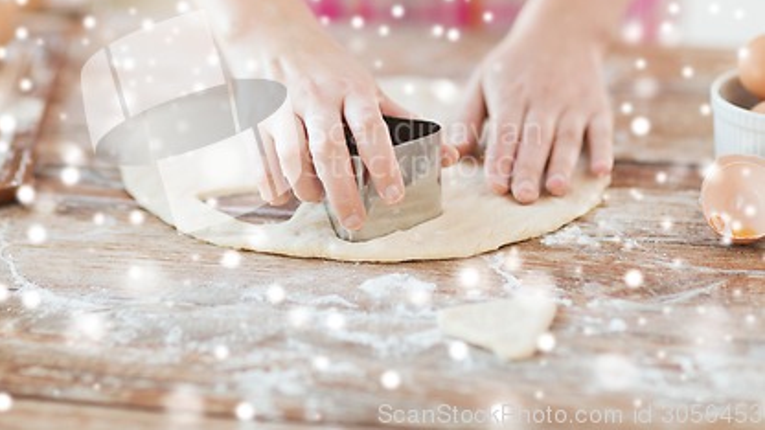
Quick one: is the metal cookie cutter under 1 inch wide? Reply YES or NO.
=> NO
Estimate the actual length of the cut dough shape @ (313,228). In inches, please. Reply in plain English.
=> Tip to tip, the cut dough shape @ (313,228) measures about 10.5 inches.
Q: distance between the cut dough shape @ (313,228) and the metal cookie cutter @ (414,175)? In inches, please. Reply in plain English.
=> The real-world distance between the cut dough shape @ (313,228) and the metal cookie cutter @ (414,175) is approximately 2.6 inches.
